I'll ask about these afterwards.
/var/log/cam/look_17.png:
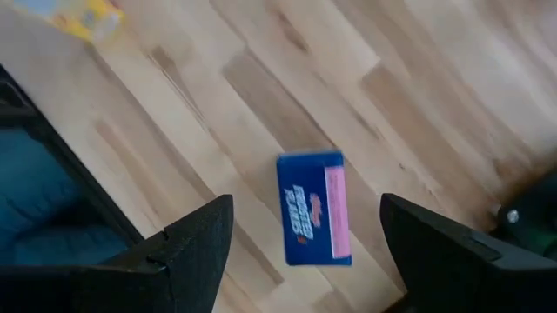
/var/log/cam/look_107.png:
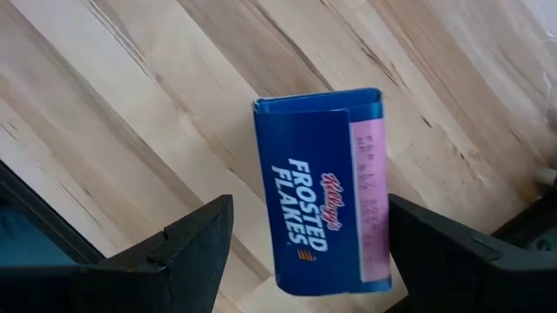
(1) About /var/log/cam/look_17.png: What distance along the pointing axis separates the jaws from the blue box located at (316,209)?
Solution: About 52 mm along the axis.
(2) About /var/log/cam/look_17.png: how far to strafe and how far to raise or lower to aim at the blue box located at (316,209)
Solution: I'd say 8 mm to the right and 33 mm down.
